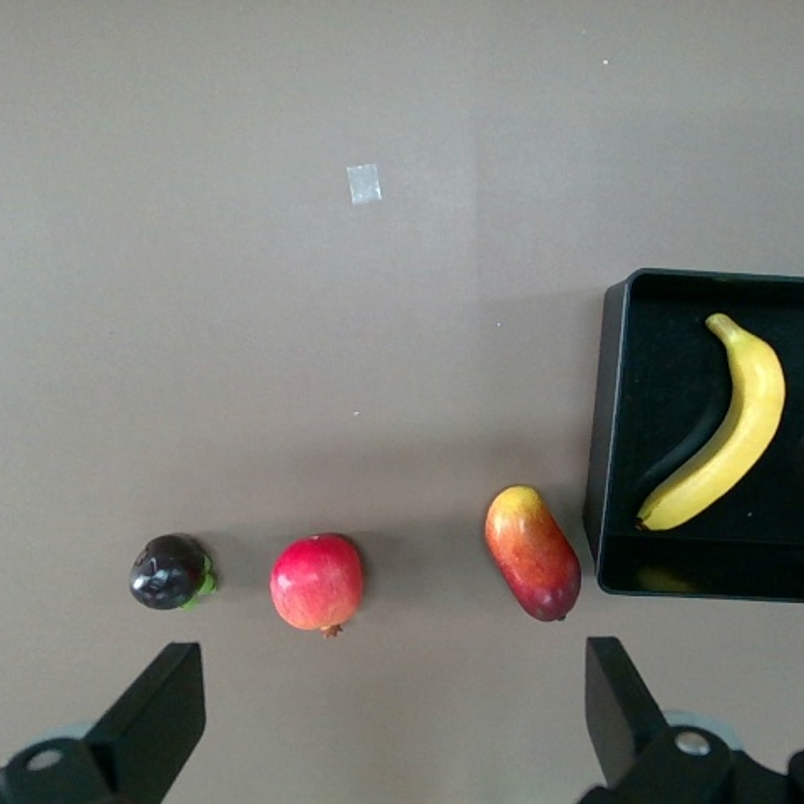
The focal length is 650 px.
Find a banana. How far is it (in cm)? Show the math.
Location: (744, 434)
Edges: (691, 518), (755, 336)
Apparent size = sqrt((755 - 691)^2 + (518 - 336)^2) = 193 px
Real size: about 15.8 cm
Depth = focal length * real size / apparent size = 650 * 15.8 / 193 = 53.2 cm
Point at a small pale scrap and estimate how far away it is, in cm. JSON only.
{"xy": [364, 185], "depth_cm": 52.8}
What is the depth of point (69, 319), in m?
0.551
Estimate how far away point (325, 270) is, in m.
0.540
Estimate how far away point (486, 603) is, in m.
0.595
